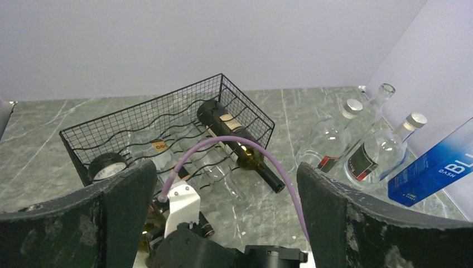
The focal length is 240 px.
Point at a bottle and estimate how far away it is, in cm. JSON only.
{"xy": [322, 150], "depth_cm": 54.2}
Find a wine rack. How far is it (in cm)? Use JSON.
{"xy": [97, 137], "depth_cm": 60.5}
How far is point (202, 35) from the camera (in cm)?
63.5
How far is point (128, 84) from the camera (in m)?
0.689
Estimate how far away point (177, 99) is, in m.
0.736
